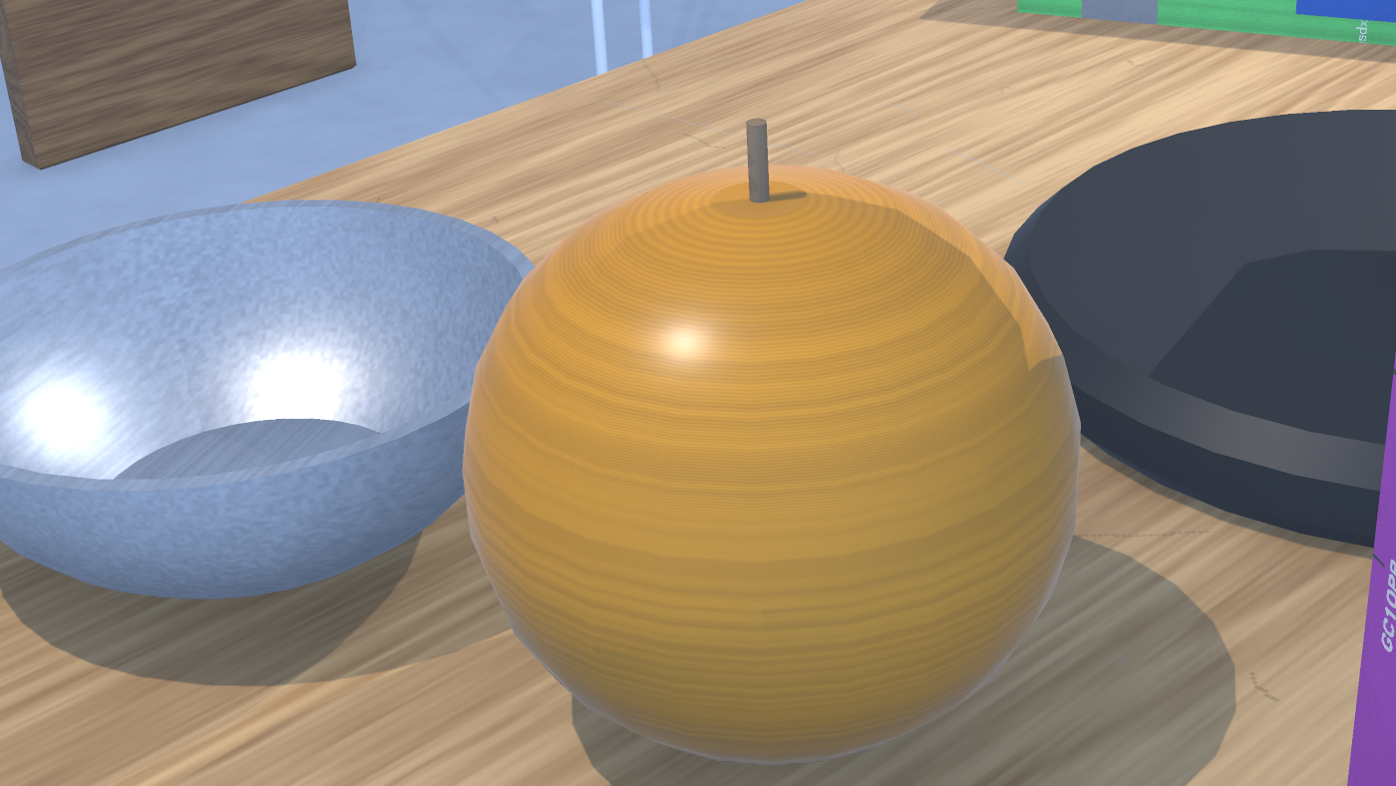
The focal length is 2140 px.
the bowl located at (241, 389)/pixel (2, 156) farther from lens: pixel (2, 156)
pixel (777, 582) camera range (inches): 9.7
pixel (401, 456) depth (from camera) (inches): 11.9
